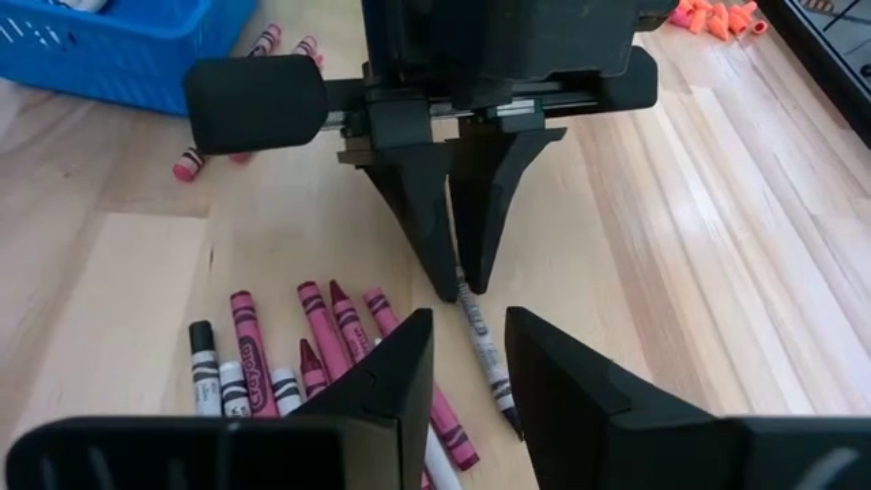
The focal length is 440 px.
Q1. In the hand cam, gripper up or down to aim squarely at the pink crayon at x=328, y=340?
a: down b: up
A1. a

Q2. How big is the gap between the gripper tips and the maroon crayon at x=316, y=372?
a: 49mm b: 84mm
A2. b

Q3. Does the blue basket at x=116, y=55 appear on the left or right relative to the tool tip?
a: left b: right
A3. a

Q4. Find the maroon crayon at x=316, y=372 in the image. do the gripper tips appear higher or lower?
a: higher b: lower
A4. a

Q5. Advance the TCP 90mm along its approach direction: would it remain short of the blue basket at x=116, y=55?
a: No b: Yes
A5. b

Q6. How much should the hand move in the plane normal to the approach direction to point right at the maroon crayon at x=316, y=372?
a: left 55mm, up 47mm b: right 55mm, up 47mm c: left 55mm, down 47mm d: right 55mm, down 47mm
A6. c

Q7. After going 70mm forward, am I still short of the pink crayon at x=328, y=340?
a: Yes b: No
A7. b

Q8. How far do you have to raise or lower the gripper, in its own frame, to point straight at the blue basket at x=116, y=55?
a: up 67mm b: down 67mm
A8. a

